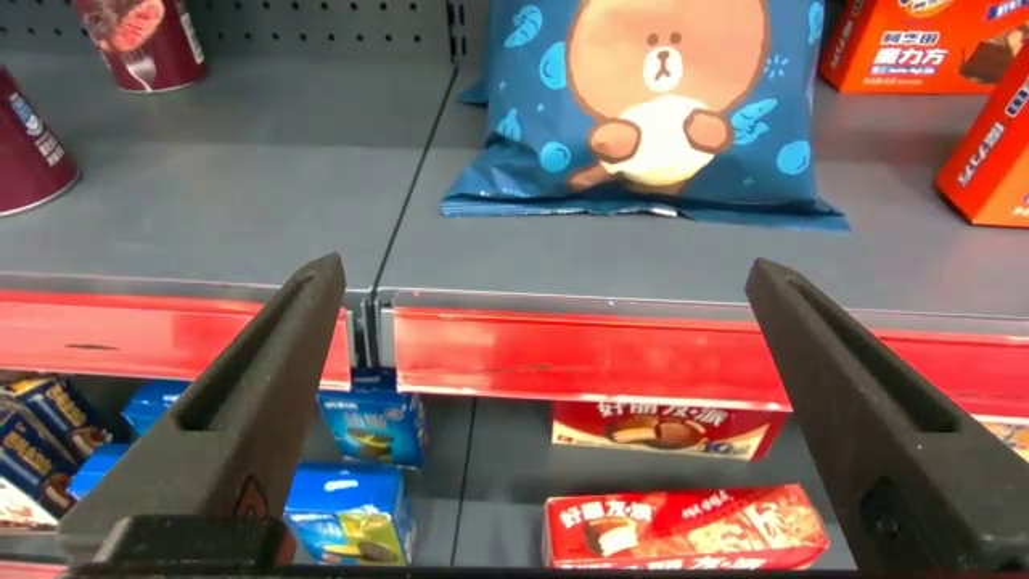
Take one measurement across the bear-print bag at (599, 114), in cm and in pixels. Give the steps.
Actual size ≈ 16.6 cm
Endpoints: (487, 114), (809, 114)
Size in the image = 809 - 487 = 322 px
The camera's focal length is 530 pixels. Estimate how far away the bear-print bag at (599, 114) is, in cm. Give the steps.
Distance = focal length * actual size / size in the image = 530 * 16.6 / 322 = 27.3 cm
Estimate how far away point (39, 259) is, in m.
0.26
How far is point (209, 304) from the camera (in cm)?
24.6
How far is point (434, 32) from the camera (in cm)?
44.8
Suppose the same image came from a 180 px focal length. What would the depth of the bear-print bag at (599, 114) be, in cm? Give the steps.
Distance = focal length * actual size / size in the image = 180 * 16.6 / 322 = 9.3 cm
